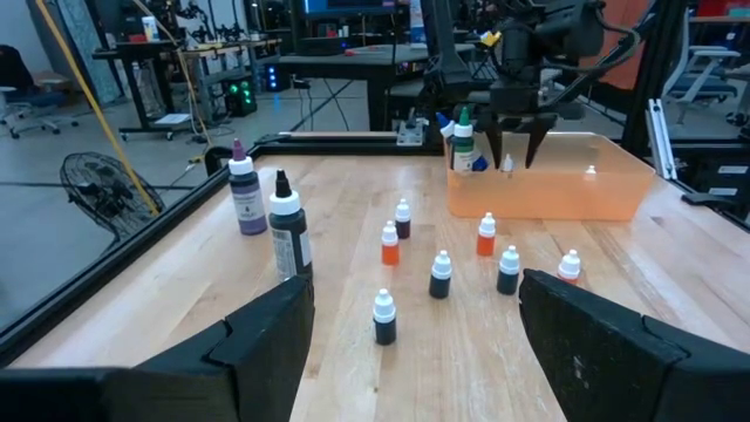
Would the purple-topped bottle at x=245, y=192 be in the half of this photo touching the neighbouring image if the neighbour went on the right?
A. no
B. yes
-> A.
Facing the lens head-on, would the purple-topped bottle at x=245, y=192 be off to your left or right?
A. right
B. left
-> A.
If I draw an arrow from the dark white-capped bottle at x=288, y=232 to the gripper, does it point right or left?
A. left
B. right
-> B.
